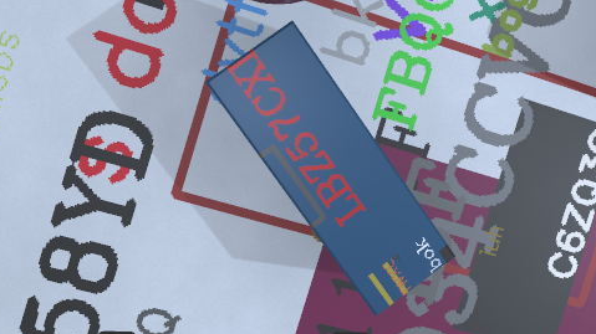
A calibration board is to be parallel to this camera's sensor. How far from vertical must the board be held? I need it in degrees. 78 deg
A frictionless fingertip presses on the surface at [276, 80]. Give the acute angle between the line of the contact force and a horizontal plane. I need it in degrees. 90 deg
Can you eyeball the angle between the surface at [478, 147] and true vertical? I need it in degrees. 90 deg
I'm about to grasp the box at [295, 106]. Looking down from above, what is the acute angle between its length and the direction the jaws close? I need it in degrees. 54 deg
